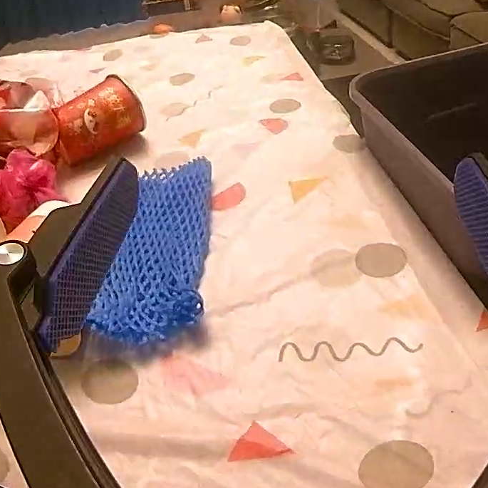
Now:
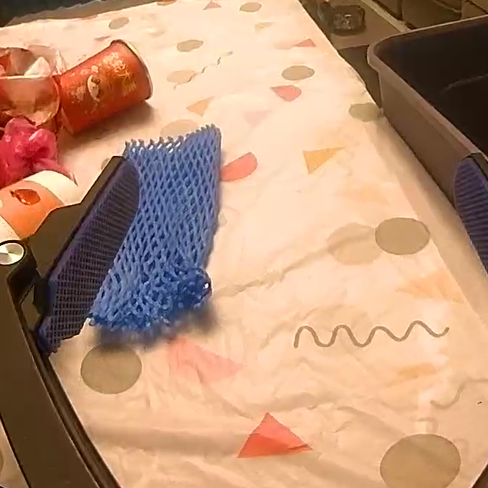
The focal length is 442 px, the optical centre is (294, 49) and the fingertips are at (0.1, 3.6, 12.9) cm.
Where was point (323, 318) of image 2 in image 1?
[306, 335]
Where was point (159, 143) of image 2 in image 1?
[153, 174]
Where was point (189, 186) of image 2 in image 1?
[182, 214]
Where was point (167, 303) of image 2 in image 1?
[162, 321]
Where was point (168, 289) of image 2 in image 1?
[164, 308]
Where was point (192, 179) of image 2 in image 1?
[185, 208]
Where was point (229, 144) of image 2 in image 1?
[219, 175]
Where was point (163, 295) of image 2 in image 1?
[158, 313]
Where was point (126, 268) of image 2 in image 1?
[123, 287]
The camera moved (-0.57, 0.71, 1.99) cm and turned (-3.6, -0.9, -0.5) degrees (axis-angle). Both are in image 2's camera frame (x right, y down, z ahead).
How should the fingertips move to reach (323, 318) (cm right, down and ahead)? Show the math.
In image 1: (306, 335)
Lens distortion: too large to triangulate
Depth by eye ≈ 19.1 cm
Right of the camera ≈ 1.4 cm
Down from the camera ≈ 13.5 cm
Offset = (right, down, depth) - fingertips = (1.4, 13.5, 19.1) - (0.1, 3.6, 12.9) = (1.3, 9.9, 6.2) cm
Would closing now pinch that exact spot? no
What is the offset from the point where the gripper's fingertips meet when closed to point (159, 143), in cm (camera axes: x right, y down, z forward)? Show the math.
In image 1: (153, 174)
Lens distortion: too large to triangulate
Depth by eye ≈ 33.2 cm
Right of the camera ≈ -10.7 cm
Down from the camera ≈ 7.5 cm
Offset = (right, down, depth) - fingertips = (-10.7, 7.5, 33.2) - (0.1, 3.6, 12.9) = (-10.8, 3.9, 20.3) cm
Would closing now pinch that exact spot? no
